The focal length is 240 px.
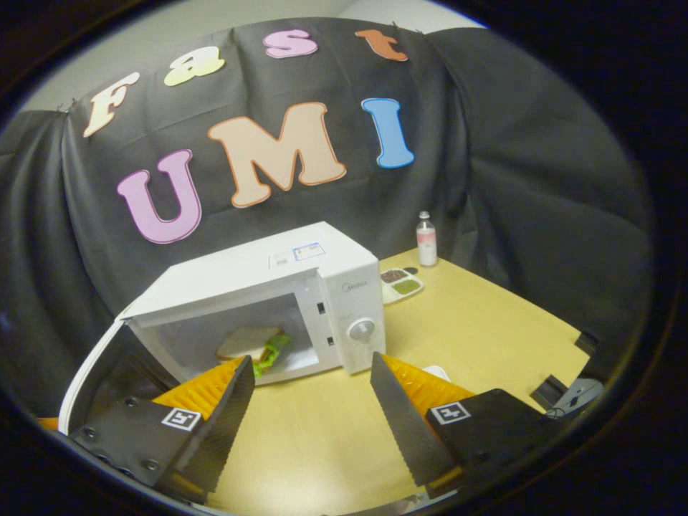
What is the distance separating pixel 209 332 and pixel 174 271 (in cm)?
19.7

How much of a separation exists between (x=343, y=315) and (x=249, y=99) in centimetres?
70.8

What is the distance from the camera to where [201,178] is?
1.754 feet

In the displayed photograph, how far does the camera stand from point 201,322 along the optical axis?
49.9 cm

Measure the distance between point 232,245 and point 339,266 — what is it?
483 mm

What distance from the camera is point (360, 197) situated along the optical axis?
2.377 feet

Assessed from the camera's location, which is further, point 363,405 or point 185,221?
point 185,221

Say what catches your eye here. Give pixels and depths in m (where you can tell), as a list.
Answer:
- compartment dish (400,283): 0.654 m
- bottle (426,240): 0.687 m
- microwave (286,276): 0.298 m
- sandwich (251,345): 0.385 m
- door (89,373)

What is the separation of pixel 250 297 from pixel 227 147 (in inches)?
20.41

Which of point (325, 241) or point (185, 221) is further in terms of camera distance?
point (185, 221)

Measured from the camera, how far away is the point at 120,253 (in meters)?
0.482

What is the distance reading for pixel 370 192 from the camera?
2.398 ft

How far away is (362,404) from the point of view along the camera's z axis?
31.7 cm

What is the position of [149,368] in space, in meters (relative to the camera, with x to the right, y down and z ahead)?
(-0.317, 0.215, 0.235)

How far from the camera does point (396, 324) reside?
1.670 ft

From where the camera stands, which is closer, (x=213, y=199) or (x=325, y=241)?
(x=325, y=241)

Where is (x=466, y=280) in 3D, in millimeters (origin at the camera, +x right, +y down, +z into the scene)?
(366, 71, 609)

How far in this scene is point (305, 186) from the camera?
25.62 inches
